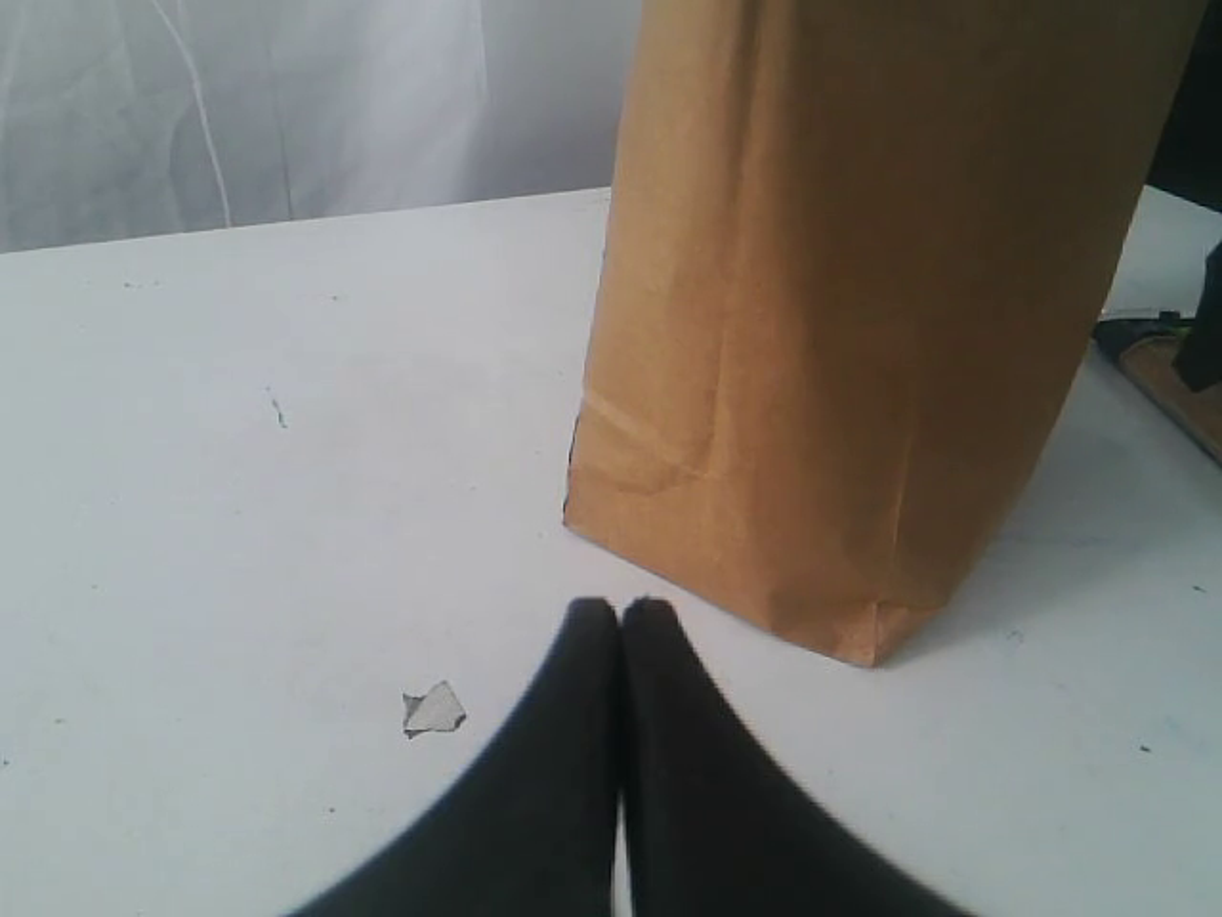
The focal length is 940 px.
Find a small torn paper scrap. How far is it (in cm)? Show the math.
Pixel: (432, 711)
Edges: (403, 720), (459, 702)
Size in the image = sqrt((459 - 403)**2 + (720 - 702)**2) = 59 px
Real size ~ 1.9 cm
Distance = focal length * real size / size in the image = 940 * 1.9 / 59 = 30.3 cm
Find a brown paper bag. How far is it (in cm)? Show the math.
Pixel: (860, 327)
Edges: (613, 190), (1083, 351)
Size in the image = sqrt((1083 - 613)**2 + (351 - 190)**2) = 497 px
Real size ~ 15.6 cm
Distance = focal length * real size / size in the image = 940 * 15.6 / 497 = 29.5 cm
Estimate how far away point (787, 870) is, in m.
0.064
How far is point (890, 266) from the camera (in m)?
0.263
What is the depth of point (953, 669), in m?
0.343
